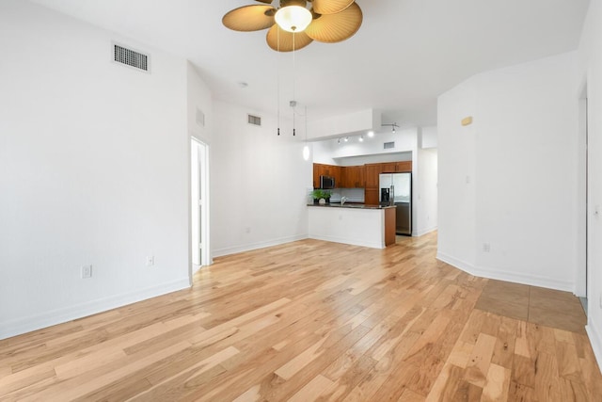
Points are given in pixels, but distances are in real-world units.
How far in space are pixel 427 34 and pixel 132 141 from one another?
3.45 metres

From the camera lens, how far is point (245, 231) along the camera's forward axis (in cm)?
561

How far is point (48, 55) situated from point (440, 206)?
5.51 m

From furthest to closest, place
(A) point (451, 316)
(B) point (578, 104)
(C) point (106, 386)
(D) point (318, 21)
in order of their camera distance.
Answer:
(B) point (578, 104) → (A) point (451, 316) → (D) point (318, 21) → (C) point (106, 386)

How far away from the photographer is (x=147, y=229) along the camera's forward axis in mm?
3174

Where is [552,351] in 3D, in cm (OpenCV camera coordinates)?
(192, 115, 208)

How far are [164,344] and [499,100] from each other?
16.0 feet

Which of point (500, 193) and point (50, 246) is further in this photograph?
point (500, 193)

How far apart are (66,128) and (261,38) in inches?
85.6

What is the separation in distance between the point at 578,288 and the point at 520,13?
3.11 metres

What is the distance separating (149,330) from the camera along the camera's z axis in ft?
8.04

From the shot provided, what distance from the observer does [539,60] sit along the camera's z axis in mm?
3479

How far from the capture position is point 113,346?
7.20 ft

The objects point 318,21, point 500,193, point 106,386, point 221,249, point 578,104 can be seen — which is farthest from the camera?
point 221,249

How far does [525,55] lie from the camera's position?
11.1 ft

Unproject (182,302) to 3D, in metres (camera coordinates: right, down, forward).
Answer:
(-1.34, 1.15, 3.07)

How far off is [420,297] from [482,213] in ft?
5.59

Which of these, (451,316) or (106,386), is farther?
(451,316)

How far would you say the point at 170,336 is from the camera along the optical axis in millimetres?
2352

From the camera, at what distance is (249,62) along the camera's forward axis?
3.60 metres

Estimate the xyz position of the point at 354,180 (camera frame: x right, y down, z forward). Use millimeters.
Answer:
(1750, -681, 8953)

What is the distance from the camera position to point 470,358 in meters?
2.00

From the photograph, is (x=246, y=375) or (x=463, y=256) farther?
(x=463, y=256)
